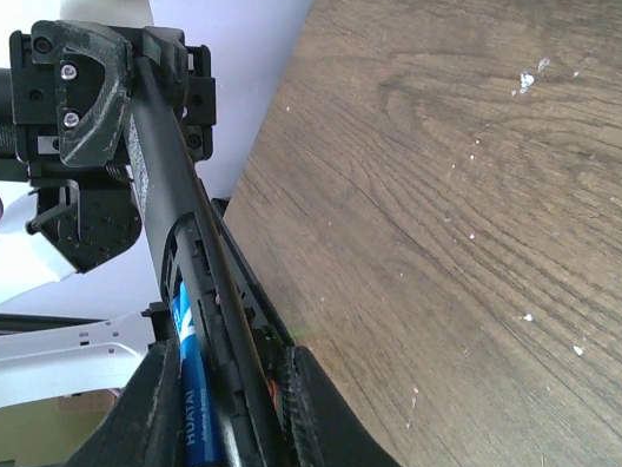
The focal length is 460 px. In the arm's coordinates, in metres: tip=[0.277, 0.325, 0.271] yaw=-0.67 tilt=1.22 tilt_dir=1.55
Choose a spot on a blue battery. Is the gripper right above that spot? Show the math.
Blue battery: pixel (192, 410)
Spot straight below the gripper: (253, 373)
Offset right in the picture ≈ 0.004 m
Offset up in the picture ≈ -0.007 m
Picture right, in the arm's axes = (cos(yaw), sin(yaw)) = (cos(-0.67), sin(-0.67)) = (0.784, -0.621)
Picture up, in the arm's axes = (-sin(yaw), cos(yaw)) = (0.621, 0.784)
Move = offset right · picture right + offset up · picture up = 0.004 · (0.784, -0.621) + (-0.007) · (0.621, 0.784) = (-0.001, -0.008) m
New position = tip + move = (0.277, 0.325) + (-0.001, -0.008) = (0.276, 0.317) m
Distance to move = √((-0.001)² + (-0.008)²) = 0.008 m
Lined up (within 0.02 m)? 0.008 < 0.02, so yes
